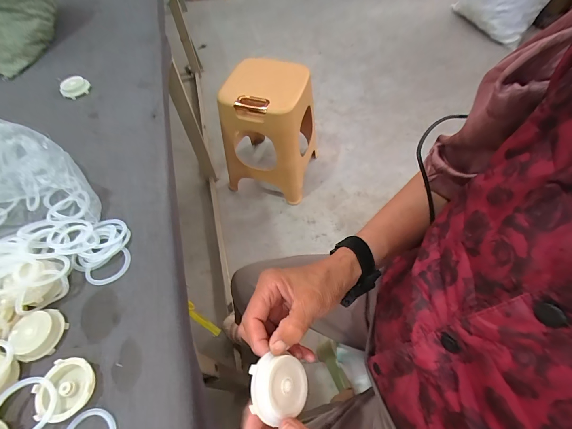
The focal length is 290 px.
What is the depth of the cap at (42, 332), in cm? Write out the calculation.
Opposite edges: (12, 349), (68, 324)
True span ~ 7.3 cm
Apparent span = sqrt((68 - 12)**2 + (349 - 324)**2) = 61 px
Distance from the camera = focal length * true span / apparent span = 290 * 7.3 / 61 = 34.7 cm
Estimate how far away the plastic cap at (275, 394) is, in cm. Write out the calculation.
Opposite edges: (277, 355), (277, 427)
True span ~ 6.4 cm
Apparent span = 427 - 355 = 72 px
Distance from the camera = focal length * true span / apparent span = 290 * 6.4 / 72 = 25.8 cm
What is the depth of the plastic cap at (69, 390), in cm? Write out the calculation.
Opposite edges: (87, 361), (36, 421)
True span ~ 8.5 cm
Apparent span = sqrt((87 - 36)**2 + (421 - 361)**2) = 79 px
Distance from the camera = focal length * true span / apparent span = 290 * 8.5 / 79 = 31.2 cm
